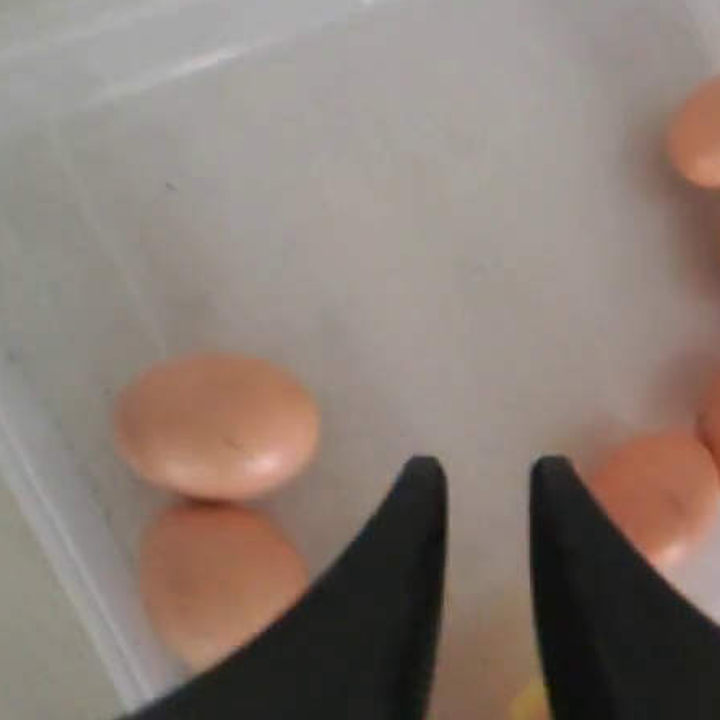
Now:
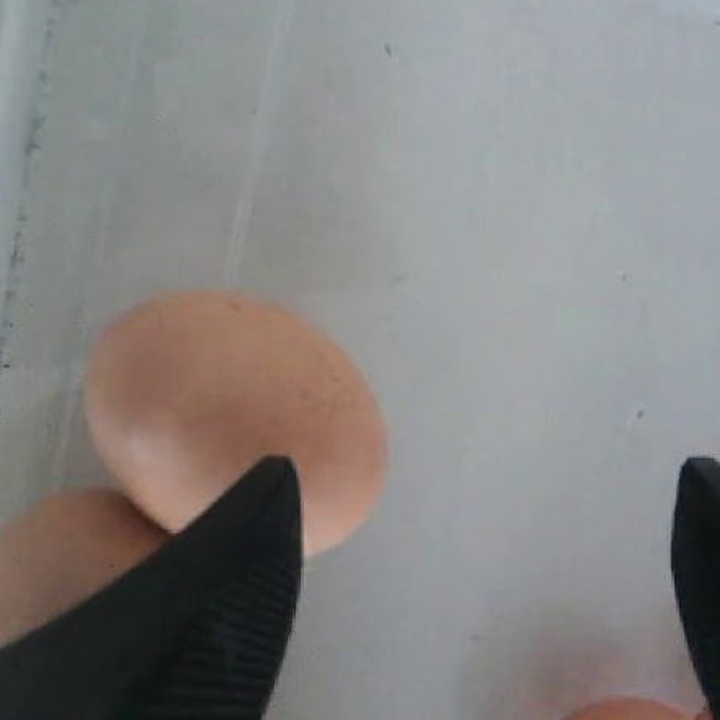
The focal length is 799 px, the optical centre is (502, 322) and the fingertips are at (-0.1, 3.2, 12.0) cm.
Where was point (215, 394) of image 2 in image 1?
[181, 413]
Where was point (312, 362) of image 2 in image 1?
[227, 369]
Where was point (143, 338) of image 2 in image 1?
[127, 408]
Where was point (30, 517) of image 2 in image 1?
[146, 537]
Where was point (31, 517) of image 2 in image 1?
[146, 536]
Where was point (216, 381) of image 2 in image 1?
[178, 407]
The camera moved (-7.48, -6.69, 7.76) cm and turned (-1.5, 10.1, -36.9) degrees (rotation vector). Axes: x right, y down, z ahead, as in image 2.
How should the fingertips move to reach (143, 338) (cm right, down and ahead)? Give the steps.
Match in image 1: (127, 408)
Lens distortion: small
With the camera's turn undone = (127, 408) rotated by (1.5, -10.1, 36.9) degrees = (-20, 81)
Disparity in y = 81 - 338 = -257 px
Pixels from centre = 81 - 322 = -241 px
Depth = (focal length × move down - pixels from centre × move ahead) / disparity = (799 × (-6.69) - (-241) × 7.76) / (-257) = (-5345.31 - (-1870.16)) / (-257) = -3475.15 / (-257) = 13.5 cm
Right of the camera = (x - centre x) × depth / focal length = (143 - 502) × 13.5 / 799 = -6.1 cm
Down from the camera = (y - centre y) × depth / focal length = (338 - 322) × 13.5 / 799 = 0.3 cm
From the fingertips = (right, down, depth) - fingertips = (-6.1, 0.3, 13.5) - (-0.1, 3.2, 12.0) = (-6.0, -2.9, 1.5) cm
Between the fingers? no
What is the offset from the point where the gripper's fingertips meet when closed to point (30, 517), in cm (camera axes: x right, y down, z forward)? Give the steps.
Match in image 1: (146, 537)
Lens distortion: small
With the camera's turn undone = (146, 537) rotated by (1.5, -10.1, 36.9) degrees = (-90, 208)
Disparity in y = 208 - 517 = -309 px
Pixels from centre = 208 - 322 = -114 px
Depth = (focal length × move down - pixels from centre × move ahead) / disparity = (799 × (-6.69) - (-114) × 7.76) / (-309) = (-5345.31 - (-884.64)) / (-309) = -4460.67 / (-309) = 14.4 cm
Right of the camera ≈ -8.4 cm
Down from the camera ≈ 3.4 cm
From the fingertips = (right, down, depth) - fingertips = (-8.4, 3.4, 14.4) - (-0.1, 3.2, 12.0) = (-8.3, 0.2, 2.4) cm
Between the fingers? no
